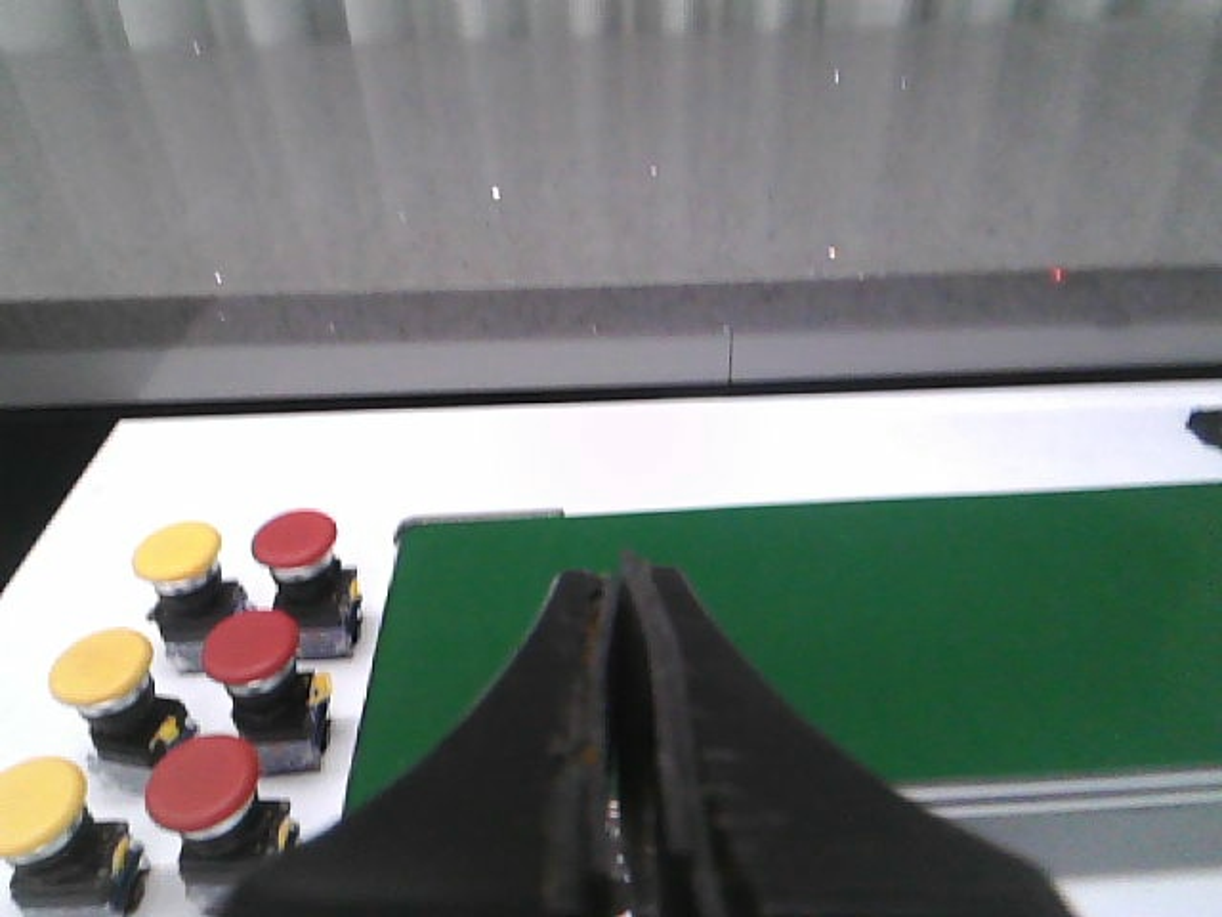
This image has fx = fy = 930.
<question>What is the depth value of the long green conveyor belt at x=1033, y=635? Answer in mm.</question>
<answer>379 mm</answer>
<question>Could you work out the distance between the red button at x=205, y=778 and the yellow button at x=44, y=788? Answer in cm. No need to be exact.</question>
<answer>6 cm</answer>
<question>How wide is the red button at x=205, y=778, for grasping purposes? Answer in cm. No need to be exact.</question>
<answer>4 cm</answer>
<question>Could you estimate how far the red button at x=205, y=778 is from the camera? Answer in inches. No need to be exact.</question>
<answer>13 in</answer>
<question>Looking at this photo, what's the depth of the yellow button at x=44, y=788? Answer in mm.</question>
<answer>330 mm</answer>
